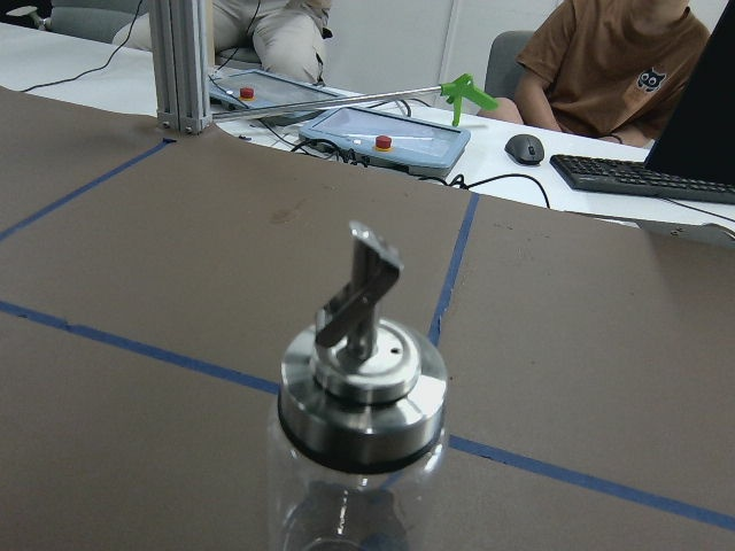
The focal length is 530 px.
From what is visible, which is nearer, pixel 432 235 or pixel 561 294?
pixel 561 294

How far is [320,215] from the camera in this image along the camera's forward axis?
583 mm

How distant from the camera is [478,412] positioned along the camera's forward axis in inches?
14.65

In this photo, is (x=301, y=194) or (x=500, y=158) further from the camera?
(x=500, y=158)

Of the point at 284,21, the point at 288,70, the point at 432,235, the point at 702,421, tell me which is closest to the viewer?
the point at 702,421

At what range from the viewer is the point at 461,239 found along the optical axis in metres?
0.576

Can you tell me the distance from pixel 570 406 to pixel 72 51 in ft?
4.959

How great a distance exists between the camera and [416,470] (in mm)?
159

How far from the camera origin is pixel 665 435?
37.4 centimetres

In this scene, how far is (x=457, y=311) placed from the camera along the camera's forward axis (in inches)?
18.39

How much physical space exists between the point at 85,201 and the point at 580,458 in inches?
20.23

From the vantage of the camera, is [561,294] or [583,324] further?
[561,294]

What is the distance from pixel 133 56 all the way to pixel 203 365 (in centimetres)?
130.0

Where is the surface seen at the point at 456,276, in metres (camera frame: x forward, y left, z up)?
(0.514, -0.085, -0.002)

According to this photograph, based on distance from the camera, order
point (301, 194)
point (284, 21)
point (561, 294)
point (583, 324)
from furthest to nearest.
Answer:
point (284, 21), point (301, 194), point (561, 294), point (583, 324)

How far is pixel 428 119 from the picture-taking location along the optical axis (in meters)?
1.213

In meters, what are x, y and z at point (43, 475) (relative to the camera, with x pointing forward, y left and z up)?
(0.296, 0.182, -0.113)

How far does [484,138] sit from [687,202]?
421 millimetres

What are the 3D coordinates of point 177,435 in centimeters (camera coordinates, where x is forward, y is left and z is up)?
(32.8, 11.8, -10.0)

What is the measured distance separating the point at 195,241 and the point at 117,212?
3.82 inches

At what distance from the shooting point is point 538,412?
379 millimetres

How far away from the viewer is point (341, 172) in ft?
2.236

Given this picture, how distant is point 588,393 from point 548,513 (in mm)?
119
